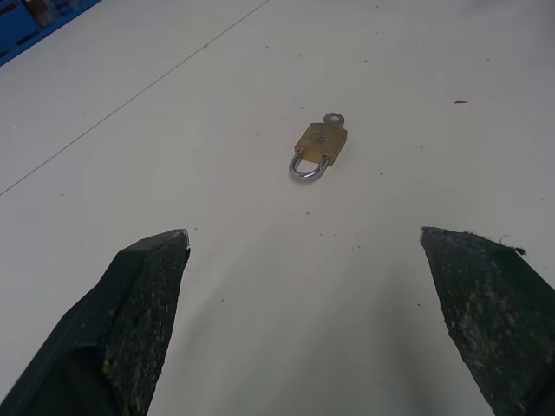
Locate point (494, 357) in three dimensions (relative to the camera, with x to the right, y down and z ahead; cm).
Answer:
(4.5, 3.1, 6.9)

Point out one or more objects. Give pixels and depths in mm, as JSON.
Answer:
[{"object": "key", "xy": [333, 120], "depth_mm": 208}]

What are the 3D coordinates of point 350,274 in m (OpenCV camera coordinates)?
(0.031, 0.028, 0.145)

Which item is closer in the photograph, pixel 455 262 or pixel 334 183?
pixel 455 262

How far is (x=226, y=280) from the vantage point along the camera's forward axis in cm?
15.6

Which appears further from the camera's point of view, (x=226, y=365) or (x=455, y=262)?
(x=226, y=365)

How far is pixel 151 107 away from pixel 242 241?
0.505ft

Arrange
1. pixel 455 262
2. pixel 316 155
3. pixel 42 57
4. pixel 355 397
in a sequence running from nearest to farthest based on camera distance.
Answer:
pixel 455 262
pixel 355 397
pixel 316 155
pixel 42 57

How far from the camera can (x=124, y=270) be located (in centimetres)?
7.1

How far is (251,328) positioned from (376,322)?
49 mm

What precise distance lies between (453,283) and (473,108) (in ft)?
0.479

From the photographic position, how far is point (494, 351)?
0.228 ft

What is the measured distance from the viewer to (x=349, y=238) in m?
0.156

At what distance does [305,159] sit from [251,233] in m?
0.054

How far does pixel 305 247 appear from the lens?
159 millimetres

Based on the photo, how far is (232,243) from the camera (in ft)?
0.551

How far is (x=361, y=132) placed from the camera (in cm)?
19.8

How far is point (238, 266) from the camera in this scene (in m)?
0.159
